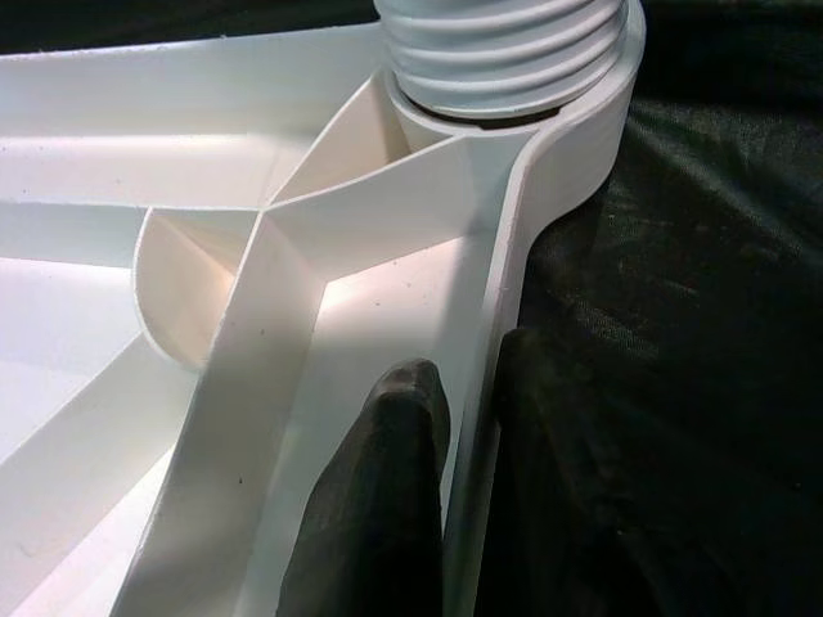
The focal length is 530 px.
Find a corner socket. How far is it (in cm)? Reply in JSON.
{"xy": [507, 58], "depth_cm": 9.9}
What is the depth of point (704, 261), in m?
0.12
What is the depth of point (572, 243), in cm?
13.4
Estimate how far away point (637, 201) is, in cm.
13.3
